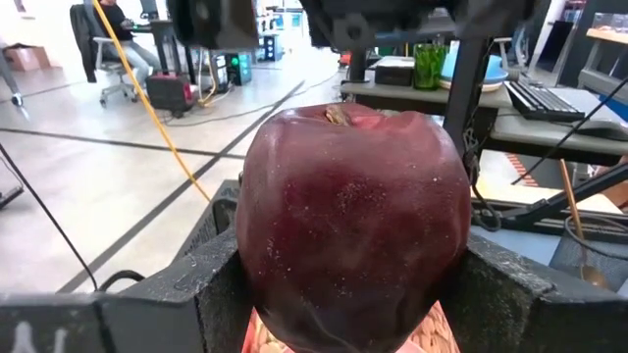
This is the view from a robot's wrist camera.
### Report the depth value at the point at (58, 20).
approximately 490 cm

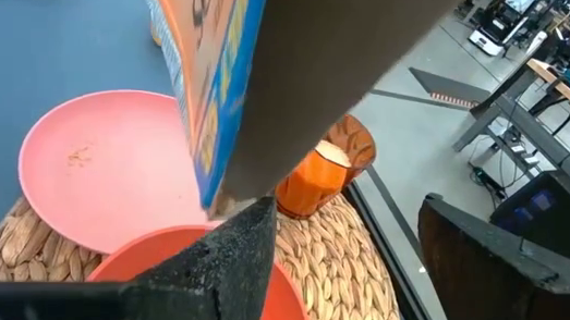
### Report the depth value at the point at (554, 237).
approximately 179 cm

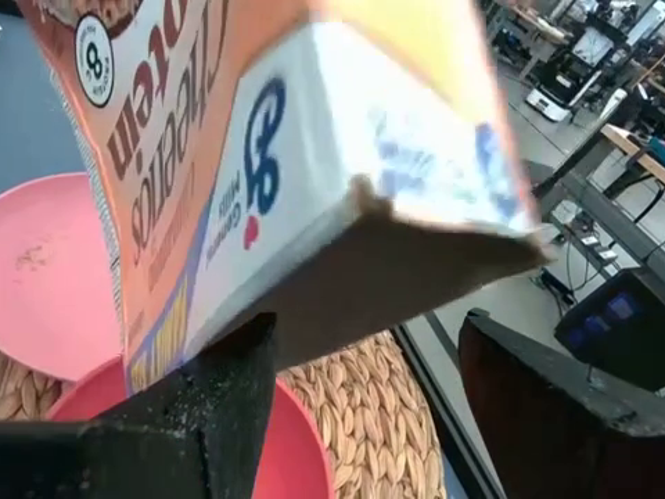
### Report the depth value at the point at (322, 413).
approximately 34 cm

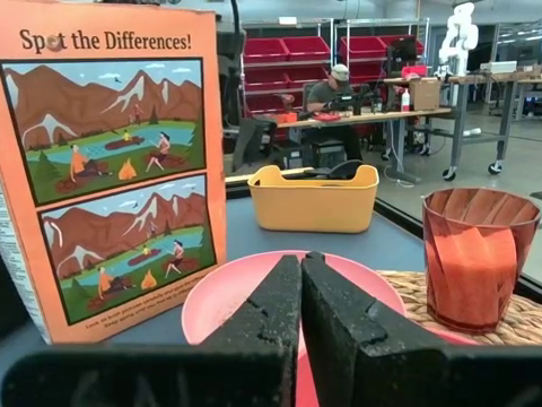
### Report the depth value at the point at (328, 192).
approximately 54 cm

